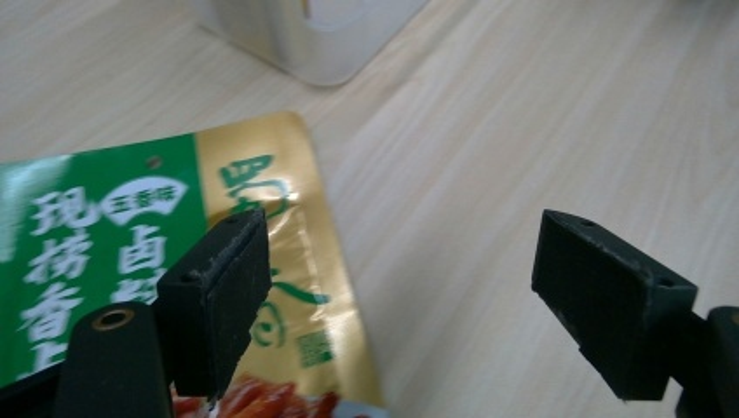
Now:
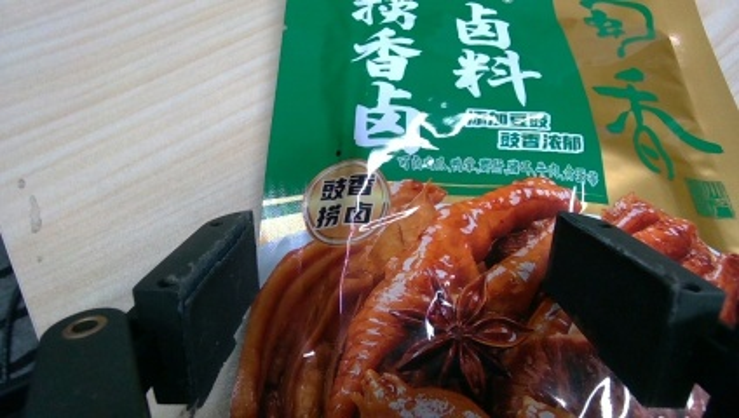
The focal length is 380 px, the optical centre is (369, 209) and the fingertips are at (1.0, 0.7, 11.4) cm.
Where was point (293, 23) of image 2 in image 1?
out of view
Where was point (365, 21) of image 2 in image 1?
[36, 282]
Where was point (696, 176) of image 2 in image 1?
[307, 331]
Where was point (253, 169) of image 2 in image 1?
out of view
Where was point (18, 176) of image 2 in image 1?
out of view
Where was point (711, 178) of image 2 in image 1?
[320, 327]
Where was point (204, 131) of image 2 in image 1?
out of view
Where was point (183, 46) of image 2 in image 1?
out of view
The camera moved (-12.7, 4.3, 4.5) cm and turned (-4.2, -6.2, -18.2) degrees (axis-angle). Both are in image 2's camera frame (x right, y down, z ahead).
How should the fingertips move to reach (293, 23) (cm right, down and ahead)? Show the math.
Same point in image 1: out of view, so can't triangulate
Depth by eye ~ 13.5 cm
Right of the camera = (x - centre x) * depth / focal length = (293 - 369) * 13.5 / 380 = -2.7 cm
Down from the camera = (y - centre y) * depth / focal length = (23 - 209) * 13.5 / 380 = -6.6 cm
Offset = (right, down, depth) - fingertips = (-2.7, -6.6, 13.5) - (1.0, 0.7, 11.4) = (-3.7, -7.3, 2.1) cm
If I closed now, would that point be between the fingertips? no
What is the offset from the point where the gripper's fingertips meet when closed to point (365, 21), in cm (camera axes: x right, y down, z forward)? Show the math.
Same point in image 1: (36, 282)
Lens distortion: small
Corrected for the turn = (36, 282) rotated by (4.2, 6.2, 18.2) degrees = (101, 157)
Disparity in x = 101 - 365 = -264 px
Pixels from centre = 101 - 369 = -268 px
Depth = (focal length * move right - pixels from centre * move ahead) / disparity = (380 * (-12.7) - (-268) * 4.5) / (-264) = (-4826 - (-1206)) / (-264) = -3620 / (-264) = 13.7 cm
Right of the camera = (x - centre x) * depth / focal length = (365 - 369) * 13.7 / 380 = -0.1 cm
Down from the camera = (y - centre y) * depth / focal length = (21 - 209) * 13.7 / 380 = -6.8 cm
Offset = (right, down, depth) - fingertips = (-0.1, -6.8, 13.7) - (1.0, 0.7, 11.4) = (-1.1, -7.5, 2.3) cm
If I closed now, would that point be between the fingertips? no
